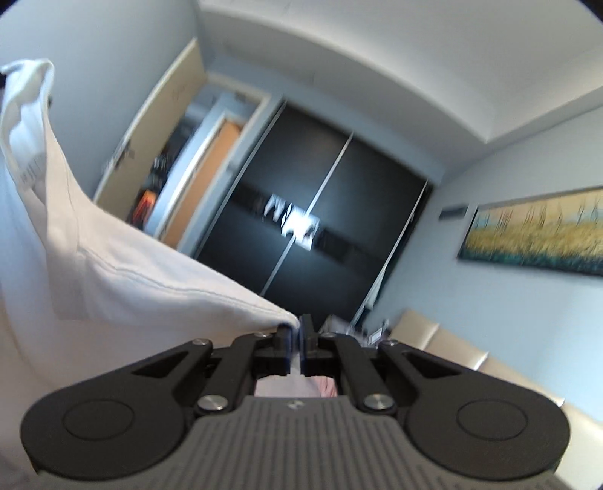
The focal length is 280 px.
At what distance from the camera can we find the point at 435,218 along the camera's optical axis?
2.43 m

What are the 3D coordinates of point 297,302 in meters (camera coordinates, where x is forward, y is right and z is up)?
(2.610, 0.007, -0.436)

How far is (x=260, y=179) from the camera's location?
2676 millimetres

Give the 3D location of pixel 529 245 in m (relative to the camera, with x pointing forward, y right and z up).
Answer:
(1.136, 1.241, 0.051)

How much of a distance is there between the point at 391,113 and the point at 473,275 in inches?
62.78

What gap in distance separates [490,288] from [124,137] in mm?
2833

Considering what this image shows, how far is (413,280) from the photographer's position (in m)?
2.26

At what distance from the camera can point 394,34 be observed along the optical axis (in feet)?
4.93

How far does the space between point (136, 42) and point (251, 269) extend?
2254 mm

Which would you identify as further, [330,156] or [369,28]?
[330,156]

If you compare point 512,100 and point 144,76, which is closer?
point 512,100

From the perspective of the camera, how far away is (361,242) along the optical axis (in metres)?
2.67

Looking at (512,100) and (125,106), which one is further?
(125,106)

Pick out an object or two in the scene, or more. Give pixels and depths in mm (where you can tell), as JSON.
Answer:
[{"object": "shirt", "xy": [94, 271]}, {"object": "dark sliding wardrobe", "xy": [320, 225], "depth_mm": 2659}, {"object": "beige padded headboard", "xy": [470, 362]}, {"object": "framed painting", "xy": [534, 230], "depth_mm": 1126}]

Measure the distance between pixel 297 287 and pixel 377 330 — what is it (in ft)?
2.69

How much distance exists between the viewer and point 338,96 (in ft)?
7.94

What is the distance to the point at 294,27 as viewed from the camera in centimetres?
171.9

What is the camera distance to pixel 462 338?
1.36 meters
